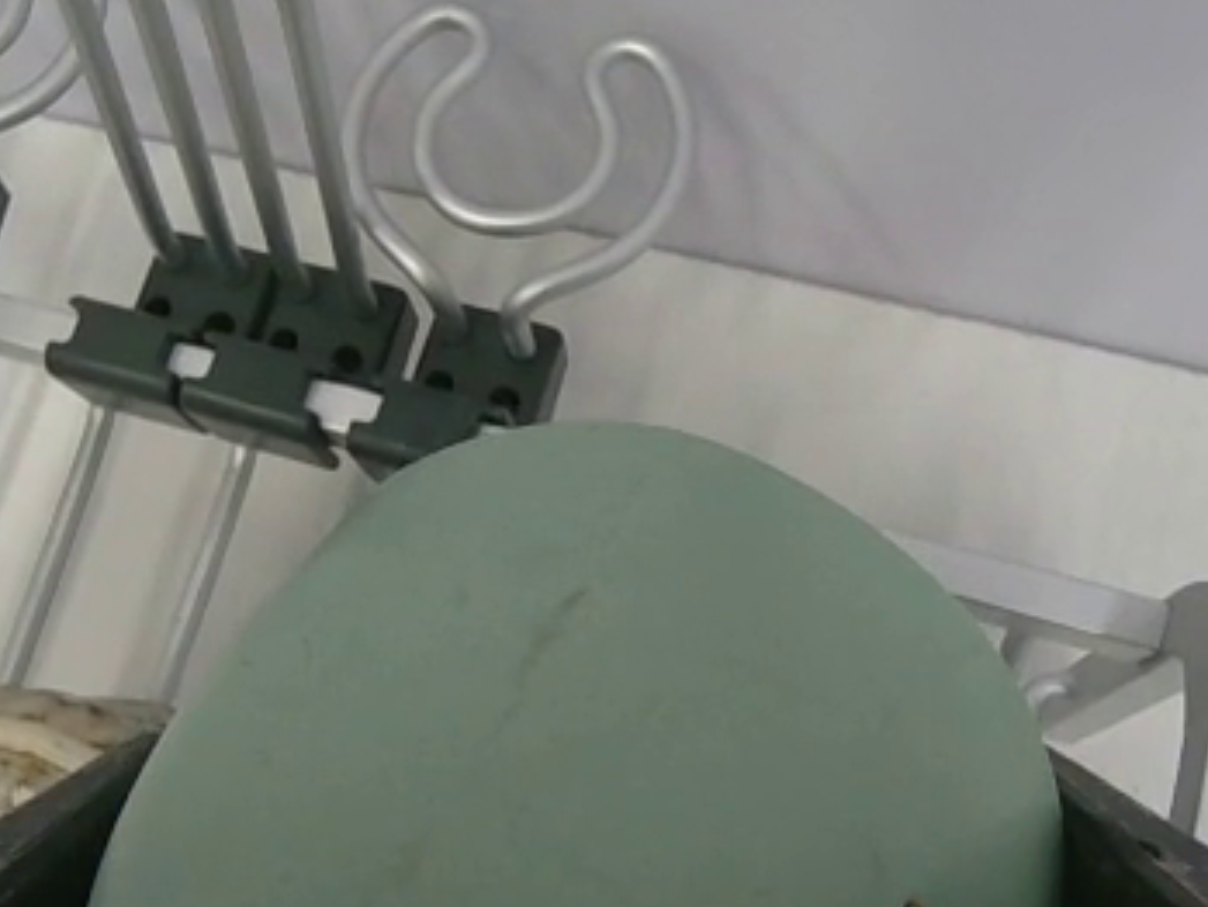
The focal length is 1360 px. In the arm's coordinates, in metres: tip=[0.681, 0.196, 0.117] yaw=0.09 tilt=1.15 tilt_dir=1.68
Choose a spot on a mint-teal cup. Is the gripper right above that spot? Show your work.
Mint-teal cup: at (593, 815)
Going straight down, the gripper lands at: (592, 766)
Gap right in the image ≈ 0.003 m
Gap up in the image ≈ -0.011 m
Image right, in the arm's axes = (cos(yaw), sin(yaw)) = (cos(0.09), sin(0.09)) = (0.996, 0.090)
Image up, in the arm's axes = (-sin(yaw), cos(yaw)) = (-0.090, 0.996)
Move = gap right × image right + gap up × image up = 0.003 × (0.996, 0.090) + (-0.011) × (-0.090, 0.996) = (0.004, -0.011) m
Target = tip + move = (0.681, 0.196) + (0.004, -0.011) = (0.685, 0.185) m
Length of the move = √(0.004² + (-0.011)²) = 0.012 m
Lined up (within 0.02 m)? 0.012 < 0.02, so yes
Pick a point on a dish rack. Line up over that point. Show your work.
Dish rack: at (1188, 669)
Going straight down, the gripper lands at: (592, 766)
Gap right in the image ≈ 0.066 m
Gap up in the image ≈ 0.010 m
Image right, in the arm's axes = (cos(yaw), sin(yaw)) = (cos(0.09), sin(0.09)) = (0.996, 0.090)
Image up, in the arm's axes = (-sin(yaw), cos(yaw)) = (-0.090, 0.996)
Move = gap right × image right + gap up × image up = 0.066 × (0.996, 0.090) + 0.010 × (-0.090, 0.996) = (0.065, 0.016) m
Target = tip + move = (0.681, 0.196) + (0.065, 0.016) = (0.746, 0.212) m
Length of the move = √(0.065² + 0.016²) = 0.067 m
Already lined up (within 0.02 m)? 0.067 ≥ 0.02, so no
